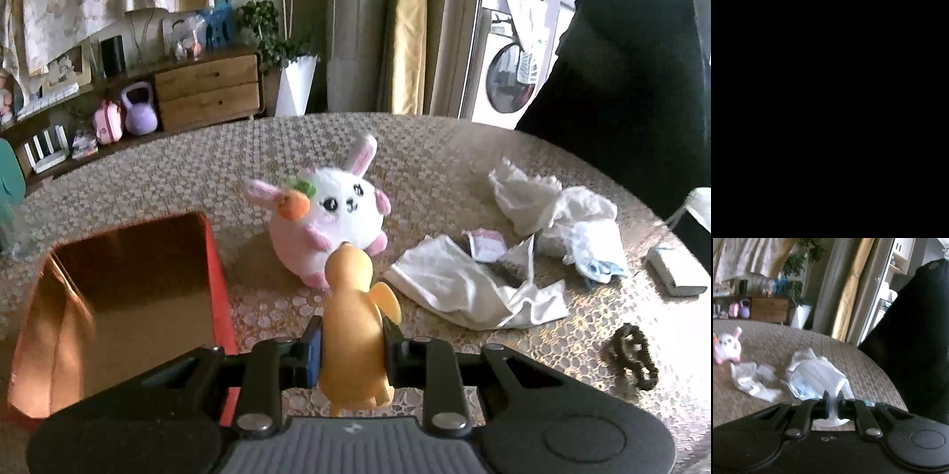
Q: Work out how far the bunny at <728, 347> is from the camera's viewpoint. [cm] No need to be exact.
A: Somewhere near 33 cm.
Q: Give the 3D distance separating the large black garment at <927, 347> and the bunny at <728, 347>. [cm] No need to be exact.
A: My estimate is 80 cm.
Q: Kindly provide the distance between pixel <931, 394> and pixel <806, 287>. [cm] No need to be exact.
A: Somewhere around 183 cm.
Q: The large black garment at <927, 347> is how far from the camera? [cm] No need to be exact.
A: That's 52 cm.
